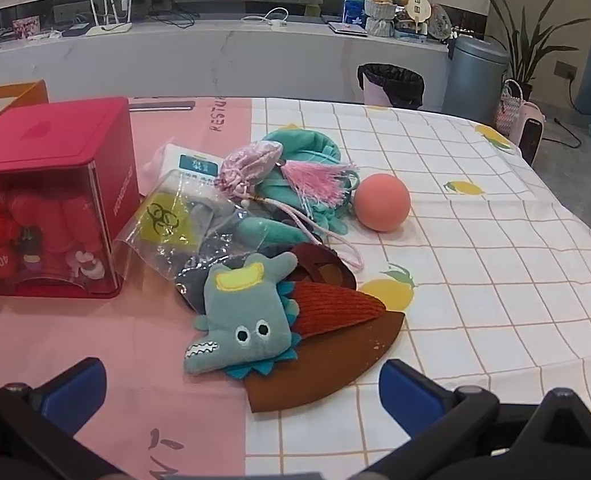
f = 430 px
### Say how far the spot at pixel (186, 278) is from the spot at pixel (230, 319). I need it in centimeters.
5.6

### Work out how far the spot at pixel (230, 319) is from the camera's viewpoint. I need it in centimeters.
26.1

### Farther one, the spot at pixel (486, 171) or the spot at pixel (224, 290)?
spot at pixel (486, 171)

